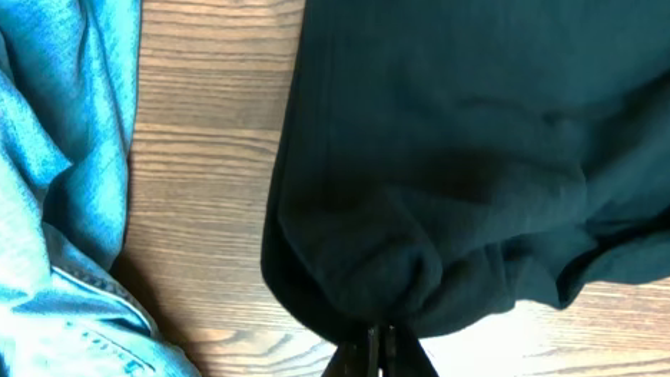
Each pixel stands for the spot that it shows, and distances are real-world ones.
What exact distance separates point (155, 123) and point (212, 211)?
7.3cm

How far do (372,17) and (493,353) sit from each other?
27.1 centimetres

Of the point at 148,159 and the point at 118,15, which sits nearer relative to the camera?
the point at 118,15

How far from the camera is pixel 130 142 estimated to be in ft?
1.116

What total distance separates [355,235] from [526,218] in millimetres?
115

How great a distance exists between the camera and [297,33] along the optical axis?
307 millimetres

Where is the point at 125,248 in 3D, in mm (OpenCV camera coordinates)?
(-156, 45, 368)

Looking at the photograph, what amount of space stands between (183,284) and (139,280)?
0.112 ft

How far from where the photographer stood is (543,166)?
0.994ft

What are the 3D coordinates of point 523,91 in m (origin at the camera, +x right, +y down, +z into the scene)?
(0.127, -0.065, 0.299)

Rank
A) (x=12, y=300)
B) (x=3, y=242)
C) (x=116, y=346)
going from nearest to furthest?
(x=3, y=242)
(x=12, y=300)
(x=116, y=346)

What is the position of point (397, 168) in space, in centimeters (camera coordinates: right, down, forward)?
(4.3, -1.4, 31.6)

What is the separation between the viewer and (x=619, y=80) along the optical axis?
0.291 metres

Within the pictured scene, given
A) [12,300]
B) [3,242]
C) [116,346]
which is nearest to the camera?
[3,242]

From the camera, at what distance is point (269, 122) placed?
0.327 metres

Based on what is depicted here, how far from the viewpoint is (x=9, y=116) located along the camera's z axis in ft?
0.831

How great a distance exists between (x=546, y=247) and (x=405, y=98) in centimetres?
14.7

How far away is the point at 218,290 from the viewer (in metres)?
0.371

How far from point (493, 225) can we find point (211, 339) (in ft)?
0.782

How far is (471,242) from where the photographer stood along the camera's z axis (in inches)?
12.08

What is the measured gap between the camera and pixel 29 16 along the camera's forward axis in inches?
11.17

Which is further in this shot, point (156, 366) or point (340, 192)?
point (156, 366)
